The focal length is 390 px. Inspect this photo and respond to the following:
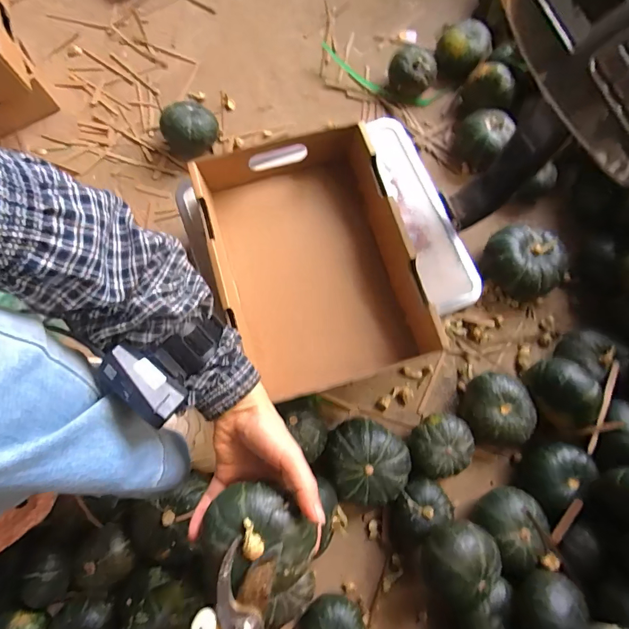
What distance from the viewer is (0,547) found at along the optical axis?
0.423m

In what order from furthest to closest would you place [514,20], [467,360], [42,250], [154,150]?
[154,150] → [467,360] → [514,20] → [42,250]

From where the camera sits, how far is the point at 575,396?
46.4cm

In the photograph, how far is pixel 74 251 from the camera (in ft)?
0.809

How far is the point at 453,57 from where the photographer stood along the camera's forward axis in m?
0.642

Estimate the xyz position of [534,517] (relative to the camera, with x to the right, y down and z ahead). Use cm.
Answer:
(26.2, 24.2, 46.7)

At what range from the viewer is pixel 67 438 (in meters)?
0.250

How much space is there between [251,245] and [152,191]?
245 mm

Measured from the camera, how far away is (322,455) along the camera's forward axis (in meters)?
0.487

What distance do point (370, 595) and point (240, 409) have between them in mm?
337

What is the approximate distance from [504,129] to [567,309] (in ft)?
0.937

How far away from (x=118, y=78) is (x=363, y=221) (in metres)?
0.516

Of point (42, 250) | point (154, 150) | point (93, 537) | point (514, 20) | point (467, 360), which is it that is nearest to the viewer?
point (42, 250)

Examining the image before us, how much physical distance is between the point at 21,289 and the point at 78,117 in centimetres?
55.1

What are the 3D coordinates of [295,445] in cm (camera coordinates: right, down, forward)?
(-1.6, 11.1, 33.1)

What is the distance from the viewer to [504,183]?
52.0cm

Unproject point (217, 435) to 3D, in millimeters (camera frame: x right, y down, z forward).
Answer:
(-86, 107, 344)

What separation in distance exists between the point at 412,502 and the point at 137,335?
37.3 centimetres

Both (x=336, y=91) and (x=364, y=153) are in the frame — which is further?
(x=336, y=91)

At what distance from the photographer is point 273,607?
44.6 centimetres

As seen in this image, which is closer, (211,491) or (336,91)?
(211,491)

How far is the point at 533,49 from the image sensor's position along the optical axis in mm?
334

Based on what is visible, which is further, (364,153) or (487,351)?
(487,351)
